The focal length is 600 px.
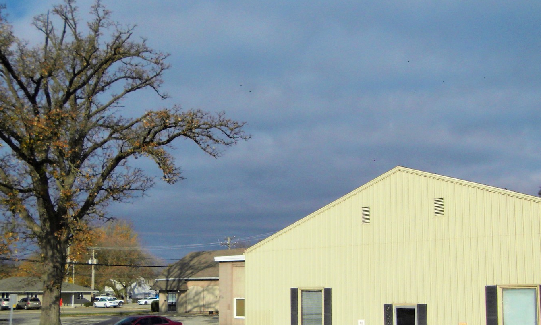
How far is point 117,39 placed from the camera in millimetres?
35351

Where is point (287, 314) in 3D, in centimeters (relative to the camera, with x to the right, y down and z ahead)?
(68, 595, 2343)

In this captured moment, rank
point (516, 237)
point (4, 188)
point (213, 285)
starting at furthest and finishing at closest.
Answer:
point (213, 285)
point (4, 188)
point (516, 237)

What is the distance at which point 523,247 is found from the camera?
1760cm

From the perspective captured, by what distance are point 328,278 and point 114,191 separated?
1644 cm

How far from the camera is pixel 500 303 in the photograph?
17.8 meters

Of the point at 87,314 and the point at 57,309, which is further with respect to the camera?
the point at 87,314

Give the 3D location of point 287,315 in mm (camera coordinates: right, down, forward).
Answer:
(665, 5966, 23446)

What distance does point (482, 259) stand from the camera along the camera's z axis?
1840cm

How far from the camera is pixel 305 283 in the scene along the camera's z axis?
23.0 metres

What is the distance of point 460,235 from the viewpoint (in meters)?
19.0

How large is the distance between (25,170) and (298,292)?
63.1 ft

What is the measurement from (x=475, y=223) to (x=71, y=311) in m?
66.0

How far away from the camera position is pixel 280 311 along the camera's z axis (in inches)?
933

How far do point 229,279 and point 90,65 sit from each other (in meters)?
16.1

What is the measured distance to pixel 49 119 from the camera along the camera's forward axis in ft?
103

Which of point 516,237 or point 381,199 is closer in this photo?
point 516,237

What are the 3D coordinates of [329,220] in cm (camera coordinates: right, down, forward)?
(226, 222, 2263)

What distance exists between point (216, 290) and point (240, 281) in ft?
62.8

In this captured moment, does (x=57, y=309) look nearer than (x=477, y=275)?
No

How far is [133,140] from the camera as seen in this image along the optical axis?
1339 inches

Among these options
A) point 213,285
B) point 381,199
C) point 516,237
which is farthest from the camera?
point 213,285

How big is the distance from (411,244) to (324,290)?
405 centimetres
